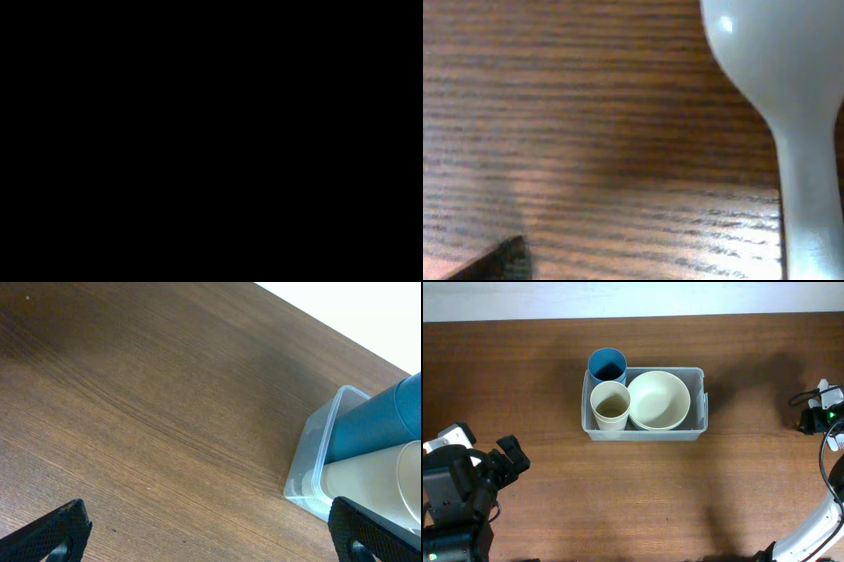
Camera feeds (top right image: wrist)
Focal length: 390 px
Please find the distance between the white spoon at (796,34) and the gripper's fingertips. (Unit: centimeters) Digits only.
5.8
